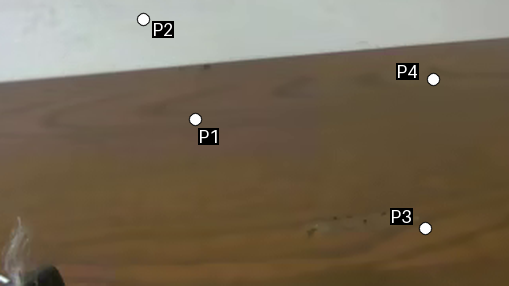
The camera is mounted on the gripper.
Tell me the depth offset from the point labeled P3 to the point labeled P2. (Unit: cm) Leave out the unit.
24.1
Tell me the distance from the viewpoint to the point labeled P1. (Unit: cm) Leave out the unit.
50.5
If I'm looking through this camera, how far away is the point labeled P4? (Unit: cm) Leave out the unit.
52.0
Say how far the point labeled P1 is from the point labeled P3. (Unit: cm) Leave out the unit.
25.2
